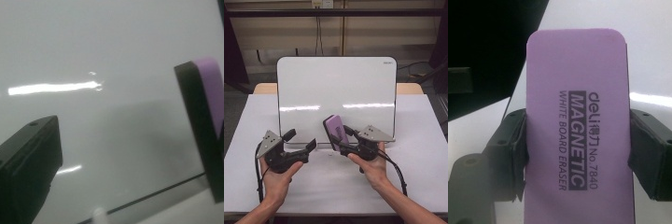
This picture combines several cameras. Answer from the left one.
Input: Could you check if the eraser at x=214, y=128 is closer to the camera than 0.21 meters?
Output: yes
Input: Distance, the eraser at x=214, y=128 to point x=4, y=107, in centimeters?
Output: It's about 15.1 centimeters.
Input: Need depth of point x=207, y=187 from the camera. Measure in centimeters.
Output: Looks like 28.9 centimeters.
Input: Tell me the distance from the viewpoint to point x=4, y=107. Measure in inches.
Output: Around 6.9 inches.
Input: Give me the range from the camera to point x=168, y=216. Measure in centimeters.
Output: It's about 24.0 centimeters away.
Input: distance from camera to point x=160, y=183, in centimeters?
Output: About 23.3 centimeters from the camera.
